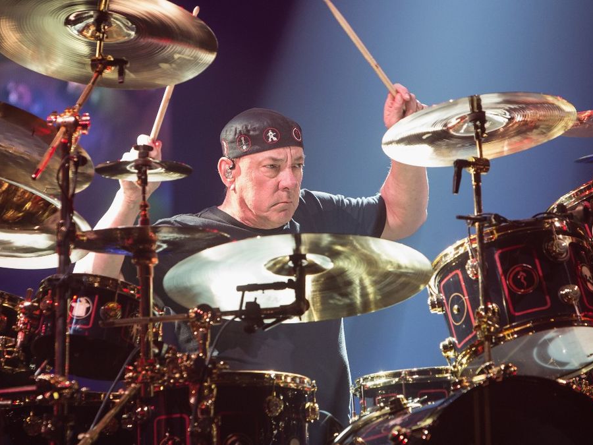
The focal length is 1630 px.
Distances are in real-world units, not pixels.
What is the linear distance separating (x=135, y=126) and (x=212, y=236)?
427 cm

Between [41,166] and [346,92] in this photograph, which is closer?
[41,166]

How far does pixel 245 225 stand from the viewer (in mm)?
8155

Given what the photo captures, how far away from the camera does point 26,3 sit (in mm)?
5406

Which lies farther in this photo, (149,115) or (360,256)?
(149,115)

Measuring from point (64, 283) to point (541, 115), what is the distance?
221 cm

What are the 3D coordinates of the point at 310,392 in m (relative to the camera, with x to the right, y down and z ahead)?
(0.05, 0.61, 5.80)

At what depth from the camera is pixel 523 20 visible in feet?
31.4

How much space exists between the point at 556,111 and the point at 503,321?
842 millimetres

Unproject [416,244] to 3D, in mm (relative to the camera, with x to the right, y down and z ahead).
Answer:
(713, 134, 9706)

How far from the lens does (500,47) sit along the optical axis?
9.64m

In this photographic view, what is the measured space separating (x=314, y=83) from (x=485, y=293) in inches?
184

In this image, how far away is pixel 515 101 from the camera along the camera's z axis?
5.74 m

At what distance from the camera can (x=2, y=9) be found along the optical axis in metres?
5.46

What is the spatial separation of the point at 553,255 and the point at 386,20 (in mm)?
4241

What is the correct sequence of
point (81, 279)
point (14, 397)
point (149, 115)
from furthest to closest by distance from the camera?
point (149, 115)
point (81, 279)
point (14, 397)

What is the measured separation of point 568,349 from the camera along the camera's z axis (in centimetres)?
615

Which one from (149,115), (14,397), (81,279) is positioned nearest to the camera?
(14,397)

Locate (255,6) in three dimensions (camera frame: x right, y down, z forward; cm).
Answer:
(-25, -129, 973)

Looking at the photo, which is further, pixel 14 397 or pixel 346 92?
pixel 346 92

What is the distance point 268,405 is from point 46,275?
393cm

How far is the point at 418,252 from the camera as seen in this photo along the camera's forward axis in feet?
16.6

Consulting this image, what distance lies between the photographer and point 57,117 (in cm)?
493
